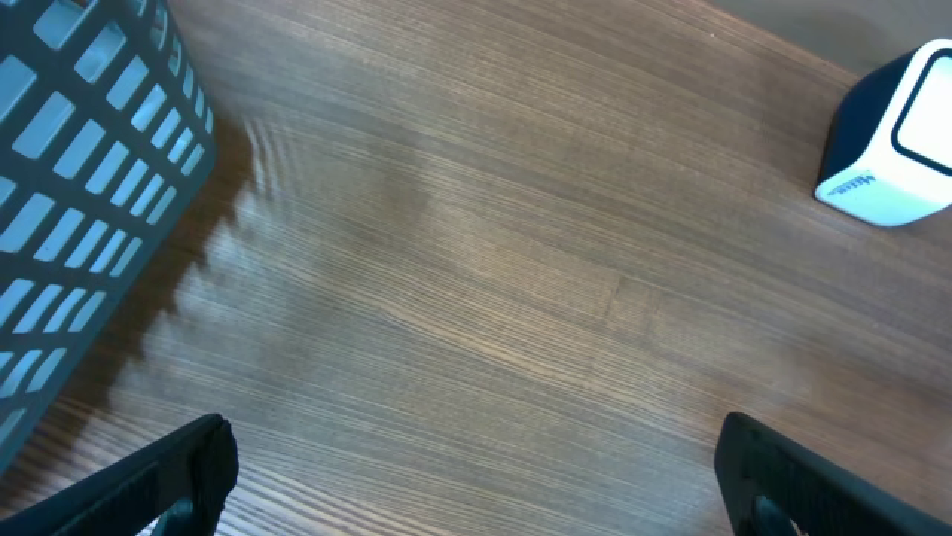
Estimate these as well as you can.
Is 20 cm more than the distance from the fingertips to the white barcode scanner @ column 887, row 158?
No

